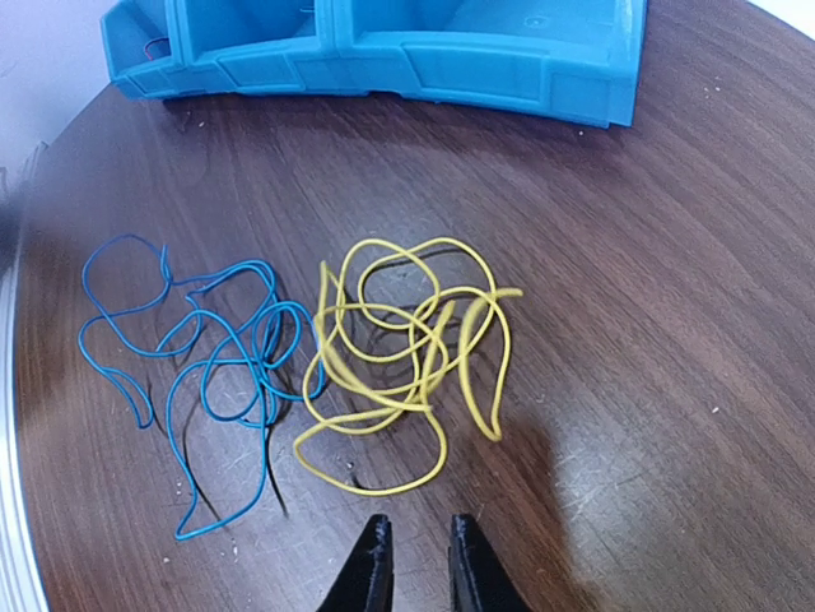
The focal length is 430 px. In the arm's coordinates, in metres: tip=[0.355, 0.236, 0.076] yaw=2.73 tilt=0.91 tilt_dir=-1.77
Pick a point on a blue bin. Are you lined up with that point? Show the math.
Blue bin: pixel (550, 58)
Spot straight below the gripper: (465, 523)
Gap right in the picture ~ 0.059 m
Gap up in the picture ~ 0.170 m
Picture right, in the arm's axes = (cos(yaw), sin(yaw)) = (cos(2.73), sin(2.73)) = (-0.916, 0.400)
Picture up, in the arm's axes = (-sin(yaw), cos(yaw)) = (-0.400, -0.916)
Move = gap right * picture right + gap up * picture up = 0.059 * (-0.916, 0.400) + 0.170 * (-0.400, -0.916) = (-0.122, -0.132) m
Target = tip + move = (0.355, 0.236) + (-0.122, -0.132) = (0.233, 0.104) m
Distance to move = sqrt((-0.122)**2 + (-0.132)**2) = 0.180 m
Lined up (within 0.02 m)? 0.180 >= 0.02, so no
